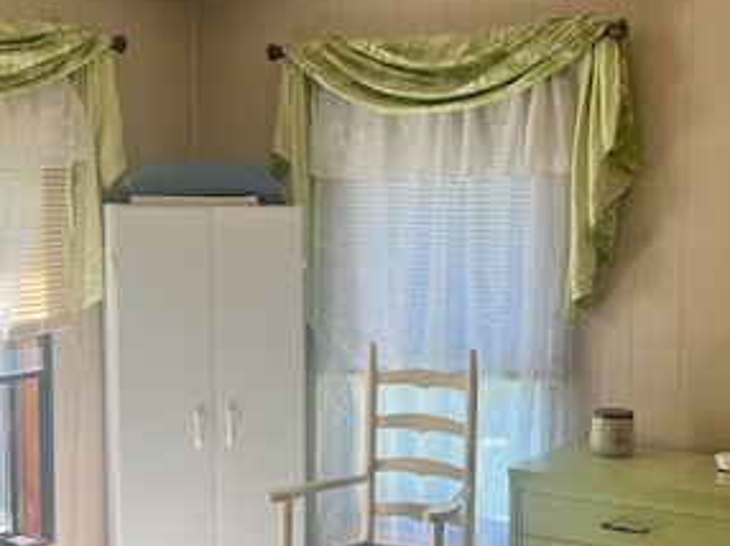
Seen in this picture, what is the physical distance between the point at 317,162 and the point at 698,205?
1.38 m

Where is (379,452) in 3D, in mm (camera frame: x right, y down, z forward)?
(50, 629, 4234)

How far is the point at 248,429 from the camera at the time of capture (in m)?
4.18

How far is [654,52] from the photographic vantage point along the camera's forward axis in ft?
12.4

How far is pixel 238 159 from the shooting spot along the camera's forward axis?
467 cm

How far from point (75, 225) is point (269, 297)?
685 millimetres

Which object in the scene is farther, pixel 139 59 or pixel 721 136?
pixel 139 59

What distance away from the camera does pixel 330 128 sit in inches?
172

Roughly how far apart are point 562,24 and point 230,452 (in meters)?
1.79

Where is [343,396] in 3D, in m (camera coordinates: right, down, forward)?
(-0.08, 0.45, 4.43)

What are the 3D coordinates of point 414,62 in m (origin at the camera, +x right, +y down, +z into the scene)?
(0.17, -0.70, 4.12)

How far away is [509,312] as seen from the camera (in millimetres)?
4066

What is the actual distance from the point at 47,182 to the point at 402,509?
1.59 metres

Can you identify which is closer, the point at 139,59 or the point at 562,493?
the point at 562,493

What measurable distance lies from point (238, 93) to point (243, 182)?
0.58m

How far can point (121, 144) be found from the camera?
4.31 meters

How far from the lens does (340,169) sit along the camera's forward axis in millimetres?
4354

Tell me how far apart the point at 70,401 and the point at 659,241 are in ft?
6.67

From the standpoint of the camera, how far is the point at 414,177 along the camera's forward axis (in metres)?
4.22

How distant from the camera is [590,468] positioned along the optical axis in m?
3.49
